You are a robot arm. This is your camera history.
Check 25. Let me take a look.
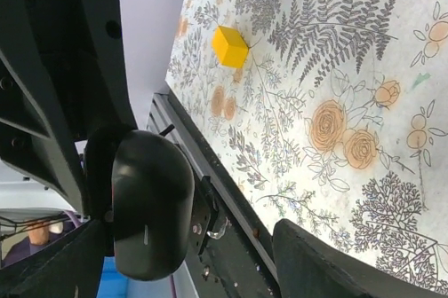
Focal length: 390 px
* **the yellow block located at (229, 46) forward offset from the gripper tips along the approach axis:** 295 mm.
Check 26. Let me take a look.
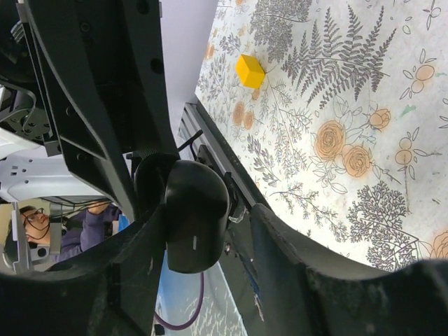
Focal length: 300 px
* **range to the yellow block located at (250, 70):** 414 mm.
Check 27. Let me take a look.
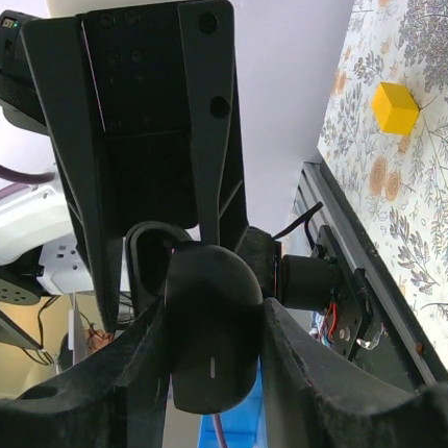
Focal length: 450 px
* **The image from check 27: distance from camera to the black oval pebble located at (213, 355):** 128 mm.
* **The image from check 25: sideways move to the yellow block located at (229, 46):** 43 mm right.
